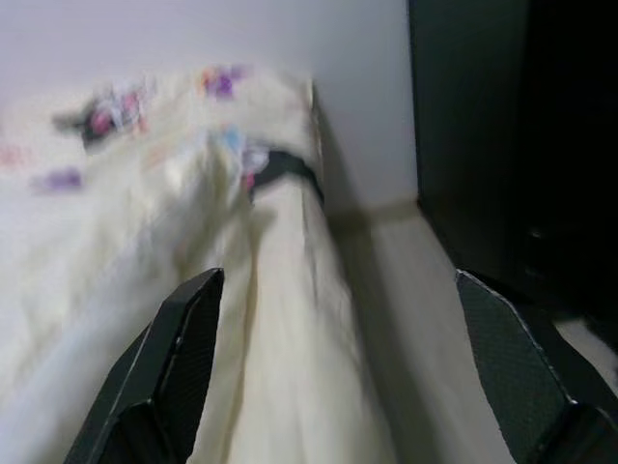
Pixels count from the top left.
Camera-to-spot at (394, 245) range? Reply in plain English.
I'd say 1.006 m.
Camera-to-spot at (142, 437) range? Reply in plain English.
I'd say 0.067 m.
Camera-to-spot at (293, 190) range? Reply in plain English.
I'd say 0.417 m.
Camera-to-spot at (301, 240) range? Reply in plain English.
I'd say 0.328 m.
Camera-to-spot at (259, 289) range? Reply in plain English.
I'd say 0.288 m.
